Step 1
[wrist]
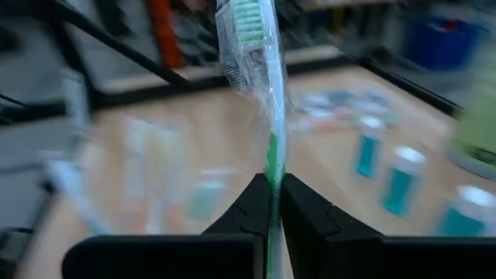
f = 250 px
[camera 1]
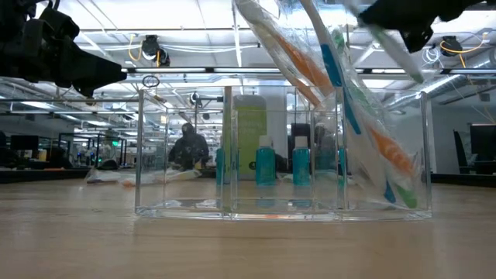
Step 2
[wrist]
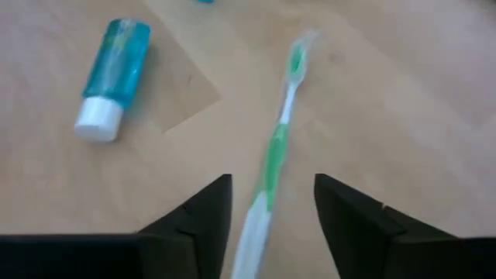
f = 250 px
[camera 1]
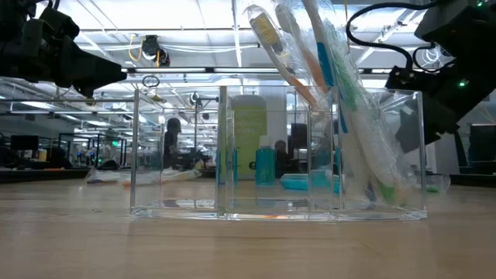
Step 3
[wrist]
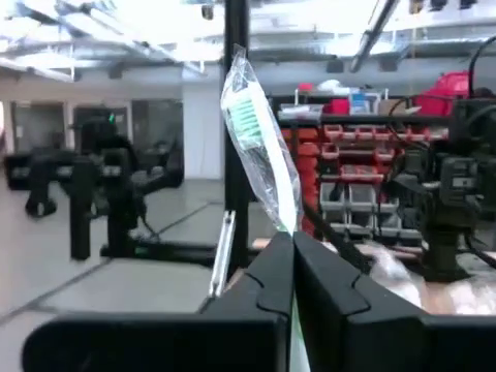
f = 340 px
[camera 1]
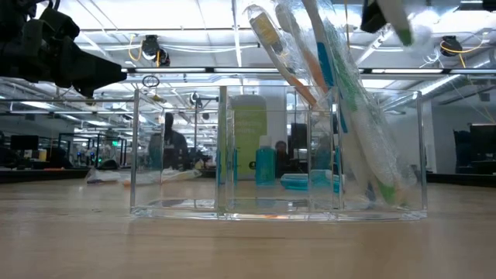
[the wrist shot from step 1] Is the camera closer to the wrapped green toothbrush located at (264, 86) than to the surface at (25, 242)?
Yes.

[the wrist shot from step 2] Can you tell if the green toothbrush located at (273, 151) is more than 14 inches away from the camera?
No.

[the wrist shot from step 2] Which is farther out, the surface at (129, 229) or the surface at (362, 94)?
the surface at (362, 94)

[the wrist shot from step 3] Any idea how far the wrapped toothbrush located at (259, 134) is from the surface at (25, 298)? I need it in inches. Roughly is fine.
103 inches or so.

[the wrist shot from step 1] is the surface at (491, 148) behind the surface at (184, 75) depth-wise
No.

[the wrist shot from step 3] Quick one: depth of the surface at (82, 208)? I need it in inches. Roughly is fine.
I'd estimate 20 inches.

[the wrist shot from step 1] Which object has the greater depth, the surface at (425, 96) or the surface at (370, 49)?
It's the surface at (370, 49).

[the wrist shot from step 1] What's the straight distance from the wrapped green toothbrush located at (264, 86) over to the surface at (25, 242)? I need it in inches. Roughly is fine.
Around 16 inches, point to point.

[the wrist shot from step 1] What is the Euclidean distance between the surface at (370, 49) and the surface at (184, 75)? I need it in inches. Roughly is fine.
21 inches or so.

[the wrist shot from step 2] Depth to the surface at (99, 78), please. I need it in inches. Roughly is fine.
The surface at (99, 78) sits about 6 inches away.

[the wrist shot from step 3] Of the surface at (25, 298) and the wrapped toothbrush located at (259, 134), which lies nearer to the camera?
The wrapped toothbrush located at (259, 134) sits closer.

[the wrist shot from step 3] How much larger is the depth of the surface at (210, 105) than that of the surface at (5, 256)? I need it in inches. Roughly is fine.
Something like 85 inches.

